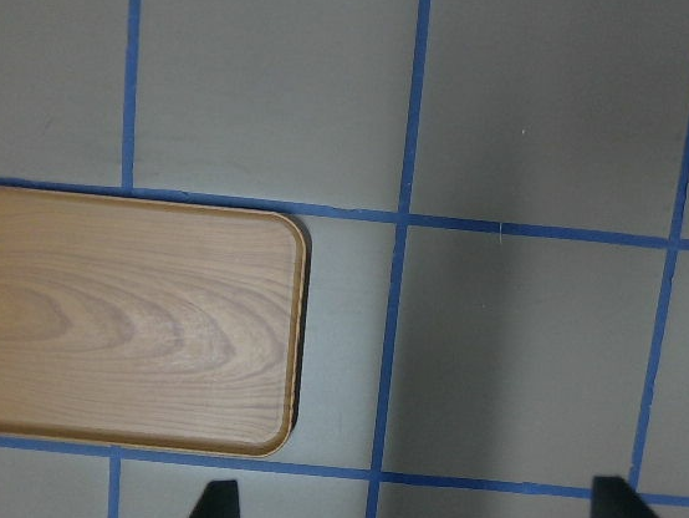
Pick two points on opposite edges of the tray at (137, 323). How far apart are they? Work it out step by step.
Actual size ≈ 22.3 cm
Opposite edges: (118, 442), (139, 201)
Size in pixels = sqrt((139 - 118)^2 + (442 - 201)^2) = 242 px
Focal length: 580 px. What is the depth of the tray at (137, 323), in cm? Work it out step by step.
Distance = focal length * actual size / size in pixels = 580 * 22.3 / 242 = 53.4 cm
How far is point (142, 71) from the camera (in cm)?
49.0
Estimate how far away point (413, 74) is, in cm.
49.2
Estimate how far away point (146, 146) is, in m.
0.498
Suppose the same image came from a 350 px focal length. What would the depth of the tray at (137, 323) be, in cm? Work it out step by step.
Distance = focal length * actual size / size in pixels = 350 * 22.3 / 242 = 32.3 cm
